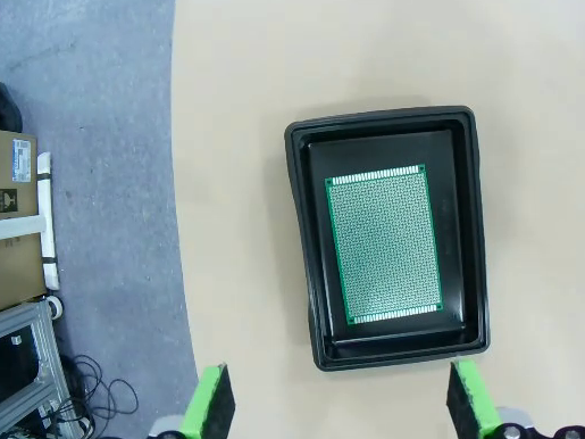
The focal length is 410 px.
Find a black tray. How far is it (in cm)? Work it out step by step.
Position in the image: (432, 137)
Opposite edges: (378, 112), (404, 362)
Apparent span = sqrt((404 - 378)^2 + (362 - 112)^2) = 251 px
Actual span: about 19.1 cm
Distance from the camera = focal length * actual span / apparent span = 410 * 19.1 / 251 = 31.2 cm
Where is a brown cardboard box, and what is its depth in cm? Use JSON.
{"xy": [10, 276], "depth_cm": 101.1}
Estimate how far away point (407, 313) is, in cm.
33.0
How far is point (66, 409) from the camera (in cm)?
115.1
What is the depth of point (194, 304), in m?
0.336
